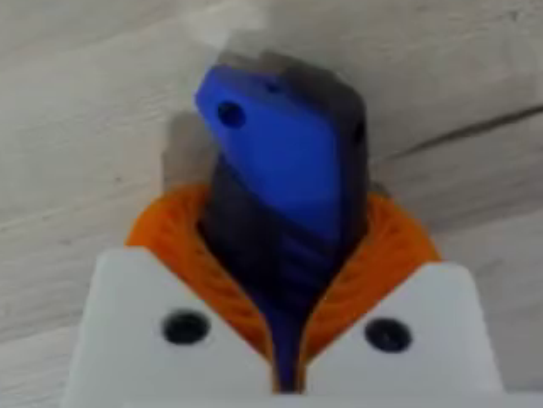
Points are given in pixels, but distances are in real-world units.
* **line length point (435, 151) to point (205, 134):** 7.3 cm.
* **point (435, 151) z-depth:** 19.5 cm.
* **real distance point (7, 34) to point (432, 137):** 13.2 cm.
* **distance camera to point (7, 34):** 17.8 cm.
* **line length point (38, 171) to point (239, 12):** 8.5 cm.
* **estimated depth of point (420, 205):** 20.5 cm.
